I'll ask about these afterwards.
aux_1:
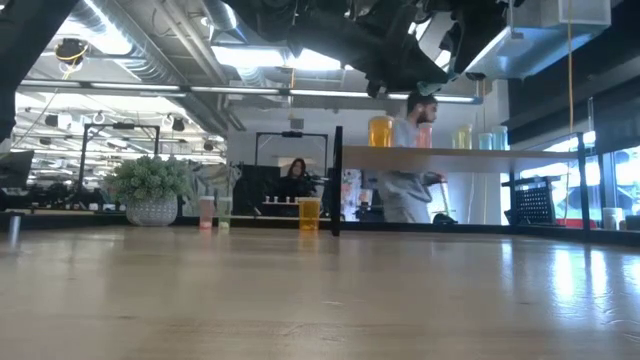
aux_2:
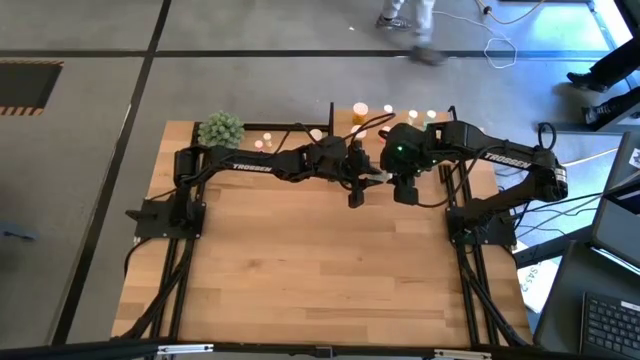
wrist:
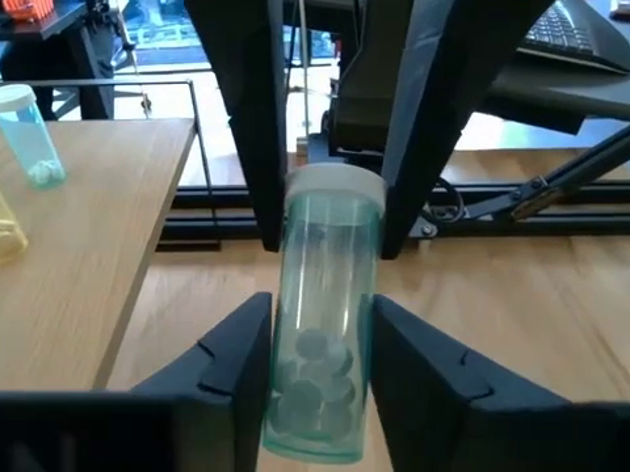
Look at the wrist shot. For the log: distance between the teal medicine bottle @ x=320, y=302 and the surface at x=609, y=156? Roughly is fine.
43cm

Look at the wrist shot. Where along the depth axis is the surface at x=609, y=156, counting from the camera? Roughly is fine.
42cm

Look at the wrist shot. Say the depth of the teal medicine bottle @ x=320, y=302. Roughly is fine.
10cm

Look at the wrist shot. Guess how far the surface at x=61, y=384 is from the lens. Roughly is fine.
17cm

